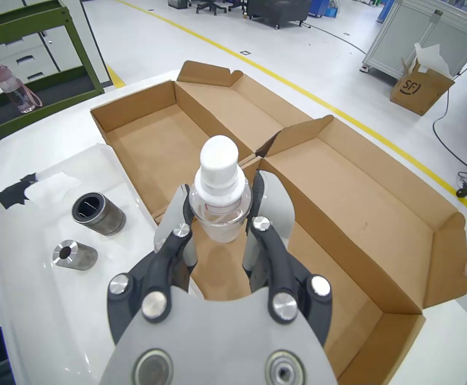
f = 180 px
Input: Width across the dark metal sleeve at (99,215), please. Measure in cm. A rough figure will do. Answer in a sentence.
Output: A gripper closing on the dark metal sleeve at (99,215) needs an opening of about 5 centimeters.
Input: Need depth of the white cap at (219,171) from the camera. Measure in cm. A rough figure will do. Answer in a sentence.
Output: The white cap at (219,171) has a depth from the camera of 8 centimeters.
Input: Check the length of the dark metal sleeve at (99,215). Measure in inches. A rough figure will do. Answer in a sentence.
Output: Based on the photo, the length of the dark metal sleeve at (99,215) is estimated at 3 inches.
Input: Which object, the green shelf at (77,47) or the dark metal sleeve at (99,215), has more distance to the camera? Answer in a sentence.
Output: For the green shelf at (77,47) versus the dark metal sleeve at (99,215), the deeper object is the green shelf.
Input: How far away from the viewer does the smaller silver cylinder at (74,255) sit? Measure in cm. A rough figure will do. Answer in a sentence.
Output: The smaller silver cylinder at (74,255) has a depth from the camera of 23 centimeters.
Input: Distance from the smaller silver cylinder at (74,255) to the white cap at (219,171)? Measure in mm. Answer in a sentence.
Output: The Euclidean distance from the white cap at (219,171) to the smaller silver cylinder at (74,255) measures 287 millimeters.
